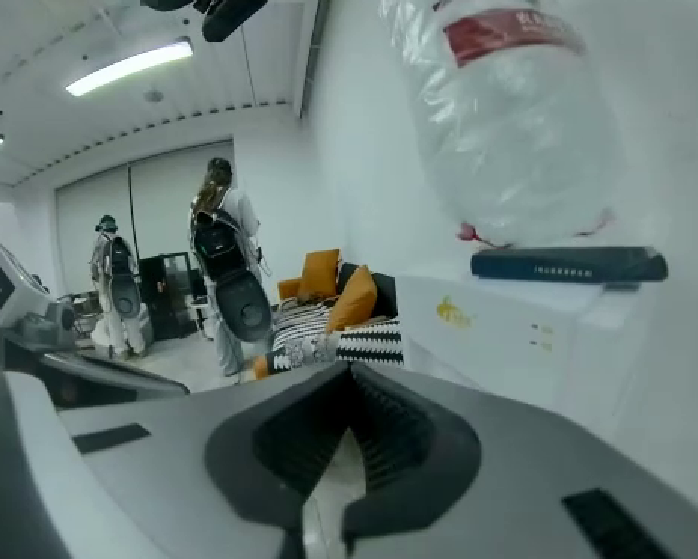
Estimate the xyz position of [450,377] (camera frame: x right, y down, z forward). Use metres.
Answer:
(0.148, 0.149, 0.313)

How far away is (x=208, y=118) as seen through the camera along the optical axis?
2.421 meters

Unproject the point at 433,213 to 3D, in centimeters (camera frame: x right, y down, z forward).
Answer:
(29.5, -22.7, 73.7)

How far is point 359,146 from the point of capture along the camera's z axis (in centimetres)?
122.3

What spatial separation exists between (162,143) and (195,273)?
195.1 centimetres

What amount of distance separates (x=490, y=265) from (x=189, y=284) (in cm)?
326.7

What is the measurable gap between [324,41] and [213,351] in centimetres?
316.0

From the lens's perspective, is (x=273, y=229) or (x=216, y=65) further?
(x=273, y=229)

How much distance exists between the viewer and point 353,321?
93.5cm

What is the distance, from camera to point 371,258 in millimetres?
1444

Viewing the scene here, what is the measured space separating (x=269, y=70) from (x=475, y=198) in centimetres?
294.1

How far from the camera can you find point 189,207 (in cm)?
272.8

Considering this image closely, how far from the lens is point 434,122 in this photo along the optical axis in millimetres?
223

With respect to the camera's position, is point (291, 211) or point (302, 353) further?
point (291, 211)

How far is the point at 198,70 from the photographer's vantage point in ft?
4.986

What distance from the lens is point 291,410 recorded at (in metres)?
0.071

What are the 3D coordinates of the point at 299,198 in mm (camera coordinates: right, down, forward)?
(-659, -1054, 2804)

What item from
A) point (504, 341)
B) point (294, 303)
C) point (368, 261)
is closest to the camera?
point (504, 341)

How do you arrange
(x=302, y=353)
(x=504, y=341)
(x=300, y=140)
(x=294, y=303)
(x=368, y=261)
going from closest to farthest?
(x=504, y=341), (x=302, y=353), (x=368, y=261), (x=294, y=303), (x=300, y=140)

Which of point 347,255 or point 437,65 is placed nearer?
point 437,65

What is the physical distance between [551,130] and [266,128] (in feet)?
11.214

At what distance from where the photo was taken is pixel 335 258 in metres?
2.257

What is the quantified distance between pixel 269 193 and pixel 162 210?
1.669 metres
